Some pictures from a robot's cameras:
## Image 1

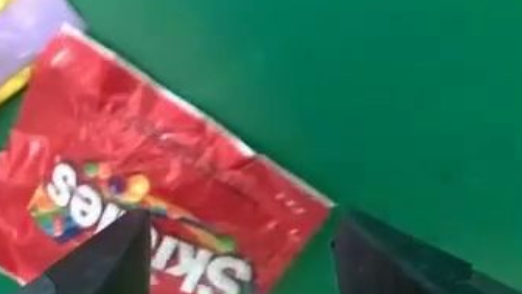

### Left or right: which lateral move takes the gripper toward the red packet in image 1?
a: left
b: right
a

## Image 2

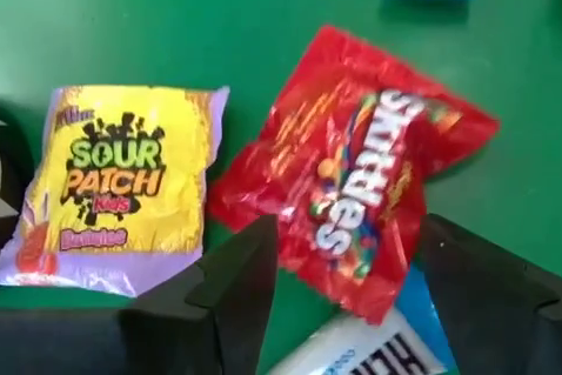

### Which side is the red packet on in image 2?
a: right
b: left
a

